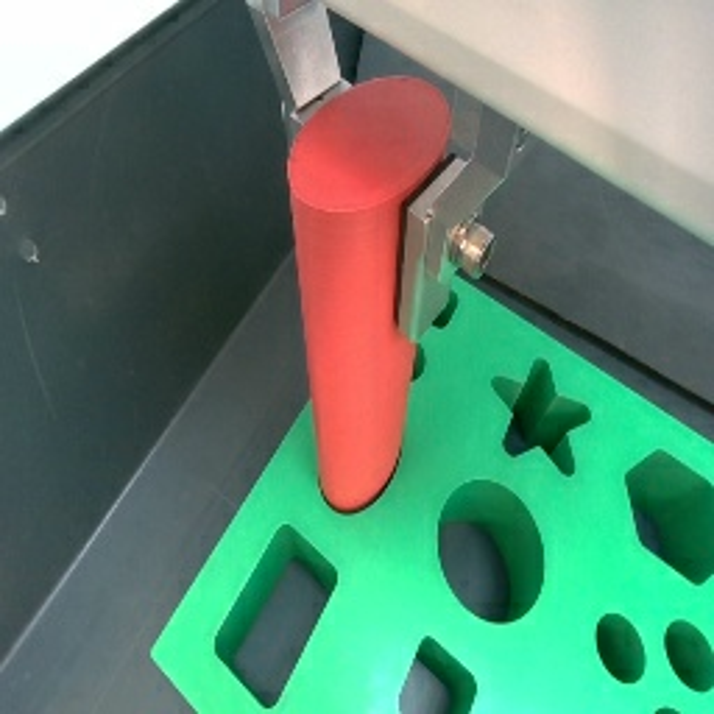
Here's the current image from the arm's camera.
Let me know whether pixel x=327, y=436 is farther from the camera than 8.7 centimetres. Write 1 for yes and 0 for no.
1
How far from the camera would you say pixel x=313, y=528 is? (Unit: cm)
21.3 centimetres
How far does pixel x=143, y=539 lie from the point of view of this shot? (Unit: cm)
25.5 centimetres
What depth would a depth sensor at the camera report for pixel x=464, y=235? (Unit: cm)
10.1 centimetres
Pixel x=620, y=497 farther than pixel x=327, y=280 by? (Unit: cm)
10.8 centimetres
